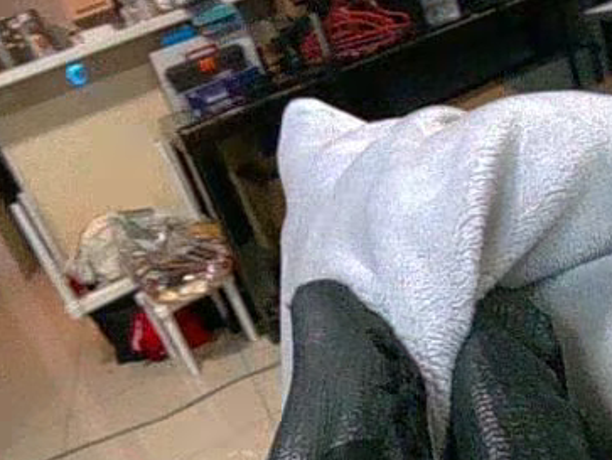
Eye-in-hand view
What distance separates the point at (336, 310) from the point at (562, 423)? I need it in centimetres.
3.2 cm
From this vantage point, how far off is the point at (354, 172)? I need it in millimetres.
108 mm
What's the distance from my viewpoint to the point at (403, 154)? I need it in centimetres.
9.8 cm
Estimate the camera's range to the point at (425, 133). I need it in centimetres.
9.9 cm
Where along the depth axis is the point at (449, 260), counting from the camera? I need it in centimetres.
7.8 cm
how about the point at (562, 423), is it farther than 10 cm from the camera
nope
